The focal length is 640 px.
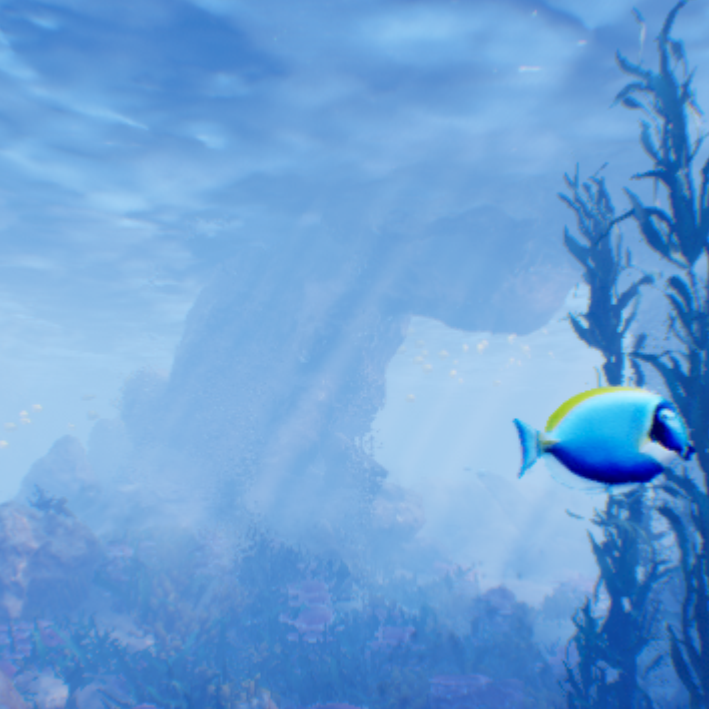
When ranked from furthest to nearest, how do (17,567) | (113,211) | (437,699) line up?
1. (113,211)
2. (17,567)
3. (437,699)

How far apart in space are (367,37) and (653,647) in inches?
538

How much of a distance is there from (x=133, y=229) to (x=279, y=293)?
587 cm

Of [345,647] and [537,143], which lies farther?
[537,143]

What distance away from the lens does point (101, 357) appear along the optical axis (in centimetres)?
5343

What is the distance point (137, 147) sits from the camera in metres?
17.9

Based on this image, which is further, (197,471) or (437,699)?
(197,471)

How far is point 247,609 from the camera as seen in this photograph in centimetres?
1326

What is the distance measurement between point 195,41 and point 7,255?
1770 cm

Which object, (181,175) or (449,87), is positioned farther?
(181,175)

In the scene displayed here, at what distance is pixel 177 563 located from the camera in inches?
532

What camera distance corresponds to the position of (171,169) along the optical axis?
19.2m

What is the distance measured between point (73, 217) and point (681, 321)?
21.5m

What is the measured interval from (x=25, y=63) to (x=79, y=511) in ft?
54.1

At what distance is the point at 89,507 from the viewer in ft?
78.2

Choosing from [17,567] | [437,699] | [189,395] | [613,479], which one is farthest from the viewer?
[189,395]

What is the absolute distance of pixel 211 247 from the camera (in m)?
25.9

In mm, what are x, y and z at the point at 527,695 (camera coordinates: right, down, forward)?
(3088, 6149, 11045)

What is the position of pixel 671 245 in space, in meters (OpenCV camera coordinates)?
(2.90, -0.96, 6.22)

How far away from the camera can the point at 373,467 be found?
23.5 metres

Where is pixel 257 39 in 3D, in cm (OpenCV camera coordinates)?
(-200, -622, 1356)

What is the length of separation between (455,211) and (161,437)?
17137 mm

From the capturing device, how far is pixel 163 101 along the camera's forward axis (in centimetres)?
1569
